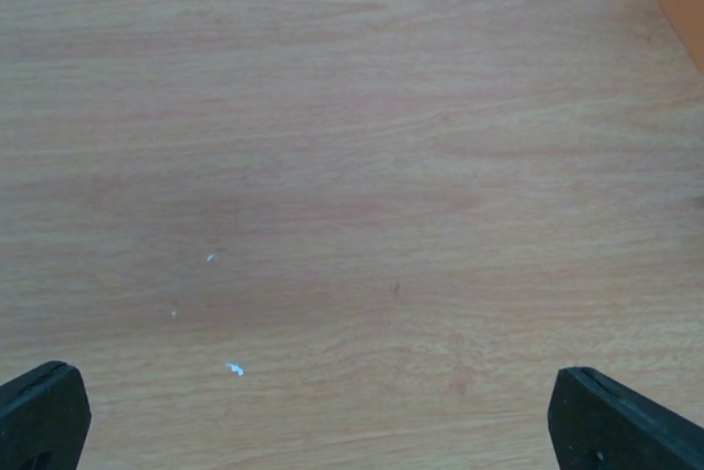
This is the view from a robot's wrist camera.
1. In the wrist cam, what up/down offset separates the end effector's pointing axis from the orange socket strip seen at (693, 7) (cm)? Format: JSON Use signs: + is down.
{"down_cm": -5.2}
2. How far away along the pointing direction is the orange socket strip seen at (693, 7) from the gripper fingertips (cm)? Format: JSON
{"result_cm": 29.6}
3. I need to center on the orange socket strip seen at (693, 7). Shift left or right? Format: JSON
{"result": "right"}
